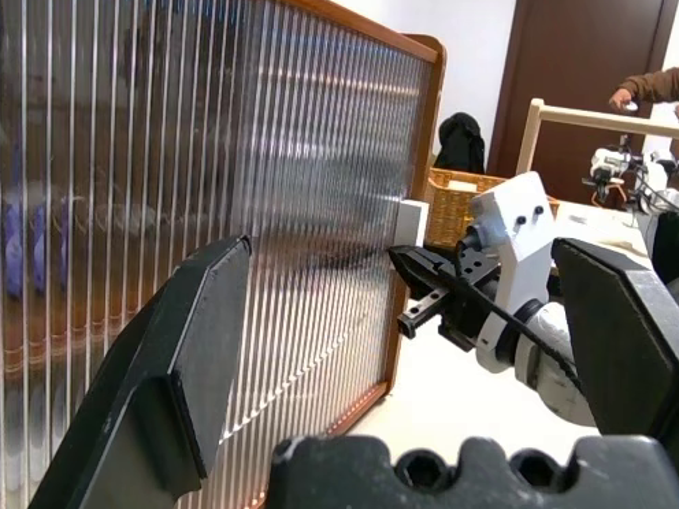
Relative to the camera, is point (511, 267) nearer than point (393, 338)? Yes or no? yes
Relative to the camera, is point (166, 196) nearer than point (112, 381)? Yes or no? no
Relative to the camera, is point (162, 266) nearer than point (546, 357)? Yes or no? yes
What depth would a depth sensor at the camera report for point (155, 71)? 19.4 cm
